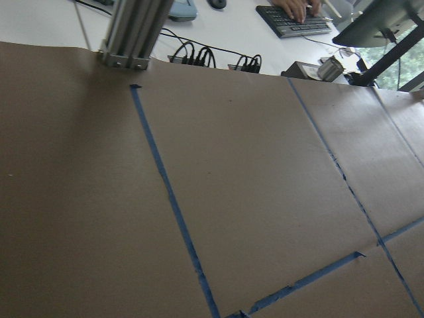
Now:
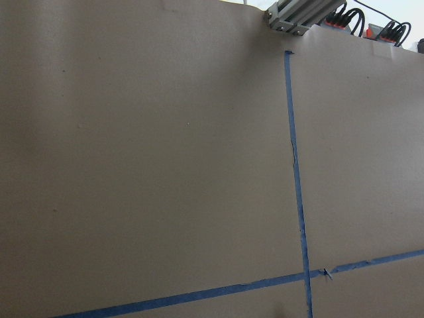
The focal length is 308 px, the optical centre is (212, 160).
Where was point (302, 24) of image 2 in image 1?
[138, 56]
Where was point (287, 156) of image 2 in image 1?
[158, 189]
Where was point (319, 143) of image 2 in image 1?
[194, 169]
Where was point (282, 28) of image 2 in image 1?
[119, 64]
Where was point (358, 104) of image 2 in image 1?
[228, 125]
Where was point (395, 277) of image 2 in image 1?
[328, 294]
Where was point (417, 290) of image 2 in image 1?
[357, 302]
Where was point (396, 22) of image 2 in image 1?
[248, 57]
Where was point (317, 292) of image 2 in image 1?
out of view
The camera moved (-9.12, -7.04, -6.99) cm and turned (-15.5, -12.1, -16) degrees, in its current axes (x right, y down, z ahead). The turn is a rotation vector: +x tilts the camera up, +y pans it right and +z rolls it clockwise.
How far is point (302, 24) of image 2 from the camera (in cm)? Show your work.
Match in image 1: (138, 56)
Lens distortion: small
With the camera's turn undone = (138, 56) rotated by (15.5, 12.1, 16) degrees = (246, -55)
Shift in y = -55 − 24 = -79 px
Pixels from centre = -55 − 160 = -215 px
Depth = (focal length × move down − pixels from centre × move ahead) ÷ shift = (308 × (-7.04) − (-215) × (-6.99)) ÷ (-79) = (-2168.32 − 1502.85) ÷ (-79) = -3671.17 ÷ (-79) = 46.5 cm
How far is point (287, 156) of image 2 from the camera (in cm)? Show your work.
Match in image 1: (158, 189)
Lens distortion: small
With the camera's turn undone = (158, 189) rotated by (15.5, 12.1, 16) degrees = (229, 99)
Shift in x = 229 − 287 = -58 px
Pixels from centre = 229 − 212 = 17 px
Depth = (focal length × move right − pixels from centre × move ahead) ÷ shift = (308 × (-9.12) − 17 × (-6.99)) ÷ (-58) = (-2808.96 − (-118.83)) ÷ (-58) = -2690.13 ÷ (-58) = 46.4 cm
